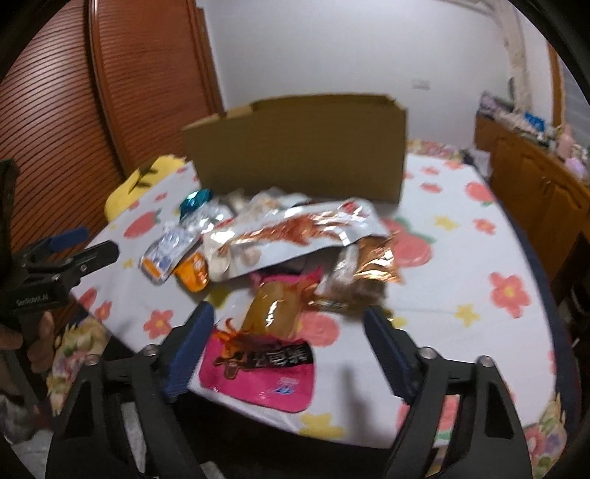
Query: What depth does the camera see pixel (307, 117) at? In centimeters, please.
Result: Roughly 22.6 cm from the viewpoint.
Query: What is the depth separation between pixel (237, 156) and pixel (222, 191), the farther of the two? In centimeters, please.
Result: That's about 5.4 cm.
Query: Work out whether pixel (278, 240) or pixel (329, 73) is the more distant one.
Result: My answer is pixel (329, 73).
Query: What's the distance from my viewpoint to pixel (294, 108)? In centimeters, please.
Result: 22.2 cm, roughly.
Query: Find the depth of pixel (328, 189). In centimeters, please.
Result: 28.5 cm, roughly.
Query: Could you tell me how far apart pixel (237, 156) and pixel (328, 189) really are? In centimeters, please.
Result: Best guess: 13.0 cm.
